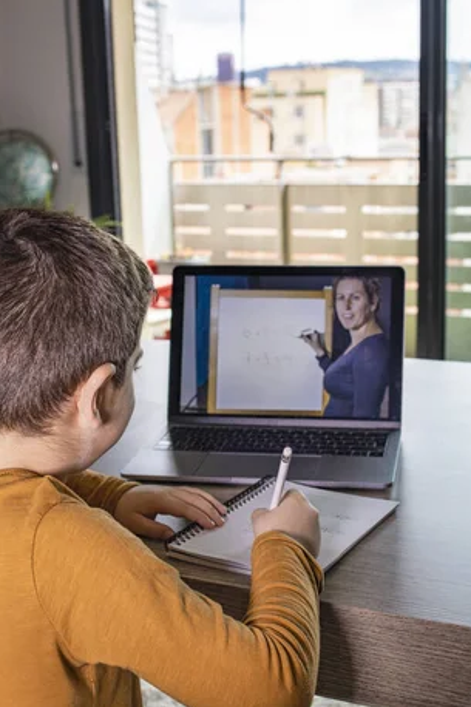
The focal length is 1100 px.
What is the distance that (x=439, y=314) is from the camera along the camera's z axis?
4.04 meters

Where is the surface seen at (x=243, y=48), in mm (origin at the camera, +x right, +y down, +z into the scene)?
(29, -1164, 4220)

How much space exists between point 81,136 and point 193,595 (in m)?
3.76

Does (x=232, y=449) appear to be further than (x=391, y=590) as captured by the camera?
Yes

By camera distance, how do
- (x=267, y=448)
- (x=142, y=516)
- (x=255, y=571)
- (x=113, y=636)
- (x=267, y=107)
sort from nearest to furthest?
(x=113, y=636)
(x=255, y=571)
(x=142, y=516)
(x=267, y=448)
(x=267, y=107)

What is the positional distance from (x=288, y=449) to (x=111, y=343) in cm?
26

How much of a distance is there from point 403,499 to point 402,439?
25cm

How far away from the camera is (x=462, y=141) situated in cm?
388

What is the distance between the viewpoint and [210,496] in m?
1.29

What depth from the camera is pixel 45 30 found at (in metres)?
4.42

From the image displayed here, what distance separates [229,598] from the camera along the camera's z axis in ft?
3.71

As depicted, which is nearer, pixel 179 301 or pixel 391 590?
pixel 391 590

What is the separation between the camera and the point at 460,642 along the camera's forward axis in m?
1.04

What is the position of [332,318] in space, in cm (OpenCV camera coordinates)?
(14, -5, 162)

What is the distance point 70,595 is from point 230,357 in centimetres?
81

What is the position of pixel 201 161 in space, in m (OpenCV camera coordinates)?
(-0.14, -0.78, 4.46)

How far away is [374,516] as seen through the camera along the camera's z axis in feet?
4.22

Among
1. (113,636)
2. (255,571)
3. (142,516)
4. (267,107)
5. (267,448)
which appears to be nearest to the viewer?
(113,636)

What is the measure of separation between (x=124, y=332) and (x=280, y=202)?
3.44 m

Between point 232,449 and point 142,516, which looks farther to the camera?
point 232,449

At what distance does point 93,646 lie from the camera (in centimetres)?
87

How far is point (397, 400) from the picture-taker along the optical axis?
1607 millimetres

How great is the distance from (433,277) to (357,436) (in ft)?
8.28
